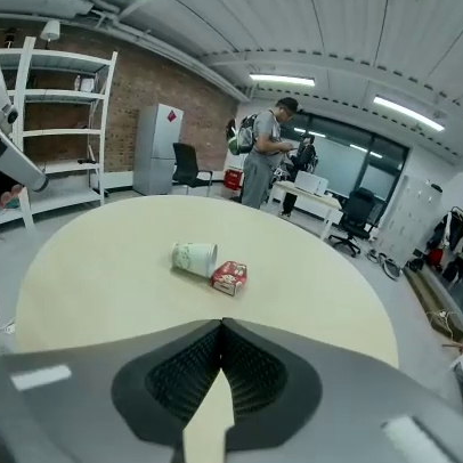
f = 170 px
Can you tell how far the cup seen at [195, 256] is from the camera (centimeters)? 34.6
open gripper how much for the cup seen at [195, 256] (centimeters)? 6.4
